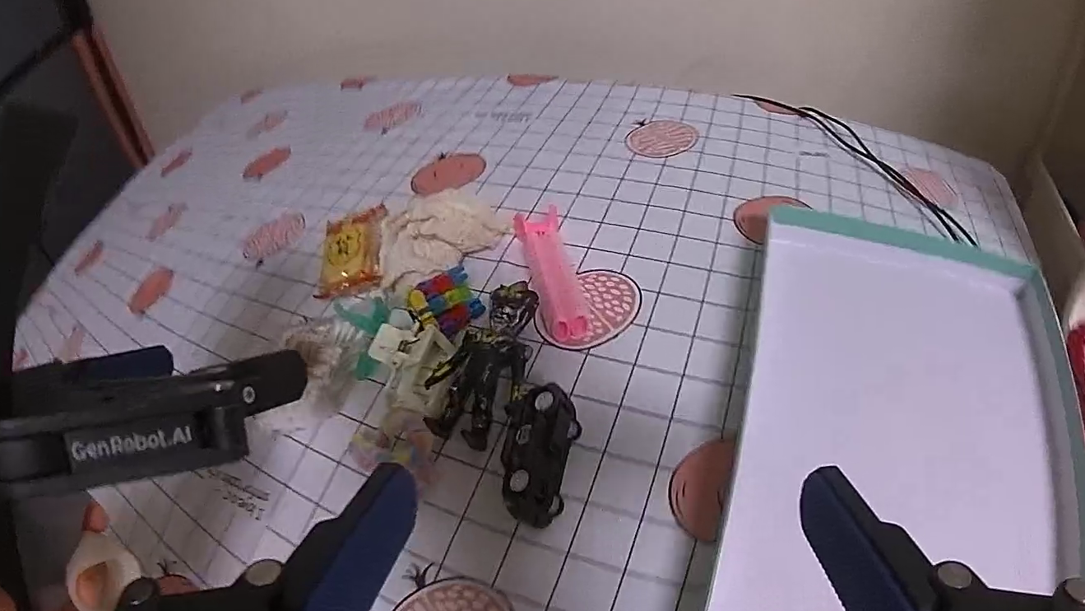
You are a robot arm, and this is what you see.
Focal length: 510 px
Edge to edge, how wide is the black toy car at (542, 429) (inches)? About 1.2 in
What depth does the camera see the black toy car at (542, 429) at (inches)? About 9.1 in
